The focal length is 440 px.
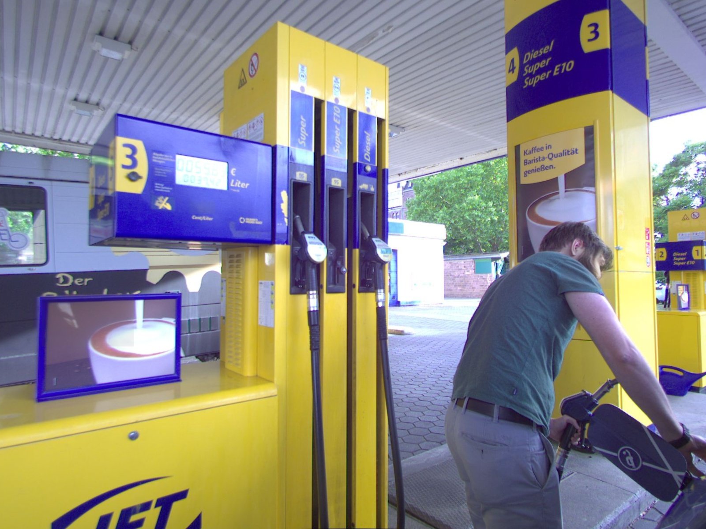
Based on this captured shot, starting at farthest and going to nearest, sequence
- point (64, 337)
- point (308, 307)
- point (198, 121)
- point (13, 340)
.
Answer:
point (308, 307)
point (64, 337)
point (13, 340)
point (198, 121)

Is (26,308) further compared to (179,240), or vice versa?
(26,308)

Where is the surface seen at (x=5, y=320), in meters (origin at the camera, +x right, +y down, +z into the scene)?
(-3.25, 0.51, 4.15)

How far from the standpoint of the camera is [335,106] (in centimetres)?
155

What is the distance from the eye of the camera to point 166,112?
48.1 inches

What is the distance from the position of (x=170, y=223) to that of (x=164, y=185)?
0.26 meters

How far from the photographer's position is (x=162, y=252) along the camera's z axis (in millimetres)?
4928

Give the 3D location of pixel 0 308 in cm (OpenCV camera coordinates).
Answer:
(-330, 40, 415)

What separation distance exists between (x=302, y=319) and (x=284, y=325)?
2.22 meters

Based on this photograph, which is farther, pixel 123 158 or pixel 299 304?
pixel 299 304

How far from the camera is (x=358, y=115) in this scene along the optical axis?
161 cm

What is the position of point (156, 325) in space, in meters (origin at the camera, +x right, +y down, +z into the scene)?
(-2.20, 0.67, 4.98)

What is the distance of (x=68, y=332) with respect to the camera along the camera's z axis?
4.48m

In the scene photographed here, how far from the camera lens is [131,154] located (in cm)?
135

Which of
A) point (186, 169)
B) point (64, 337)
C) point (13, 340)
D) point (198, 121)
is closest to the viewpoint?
point (186, 169)

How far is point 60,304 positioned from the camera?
447 cm

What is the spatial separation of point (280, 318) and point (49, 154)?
11.9 m

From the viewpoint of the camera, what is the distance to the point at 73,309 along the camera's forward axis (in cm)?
449

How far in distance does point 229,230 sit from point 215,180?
0.15 m

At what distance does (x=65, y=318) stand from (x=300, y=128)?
13.0 ft

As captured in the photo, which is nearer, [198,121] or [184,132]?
[184,132]

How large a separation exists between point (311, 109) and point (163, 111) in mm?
696

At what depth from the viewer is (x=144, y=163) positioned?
1.39m
